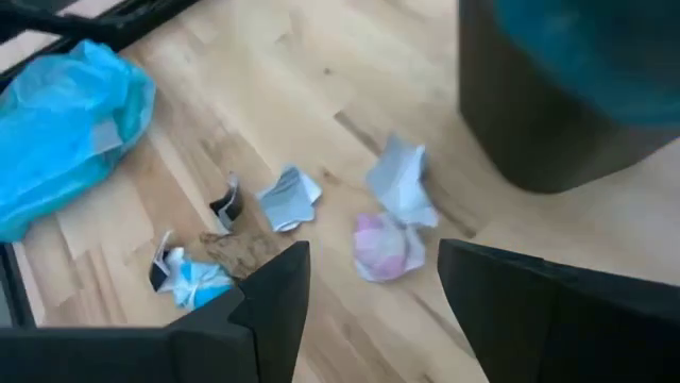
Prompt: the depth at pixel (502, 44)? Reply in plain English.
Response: Looks like 21.8 cm.

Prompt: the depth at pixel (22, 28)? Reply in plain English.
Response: Looks like 42.4 cm.

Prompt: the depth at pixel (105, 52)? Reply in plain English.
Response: Looks like 44.5 cm.

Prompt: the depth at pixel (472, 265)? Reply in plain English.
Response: Looks like 9.0 cm.

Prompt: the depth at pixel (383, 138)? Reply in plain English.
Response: Looks like 36.3 cm.

